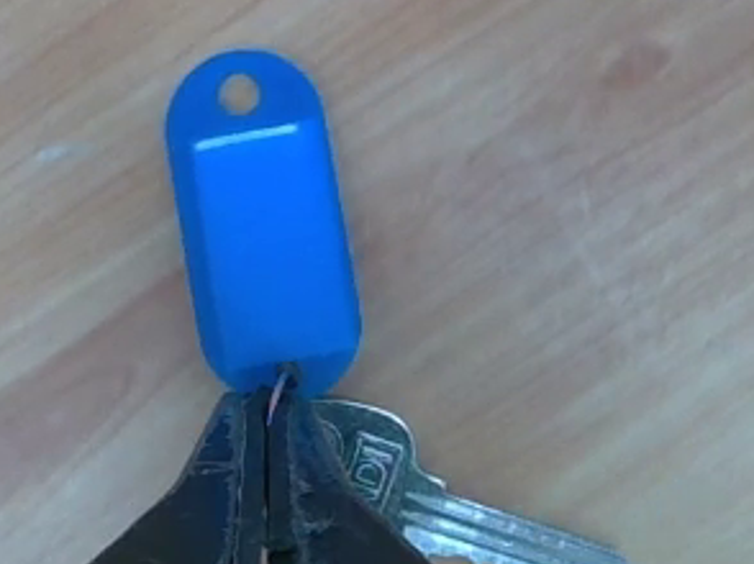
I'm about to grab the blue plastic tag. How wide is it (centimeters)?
2.1 cm.

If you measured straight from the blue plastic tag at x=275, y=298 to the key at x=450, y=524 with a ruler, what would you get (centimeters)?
4.1 cm.

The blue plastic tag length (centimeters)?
4.3 cm.

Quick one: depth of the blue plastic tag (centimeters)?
14.4 cm.

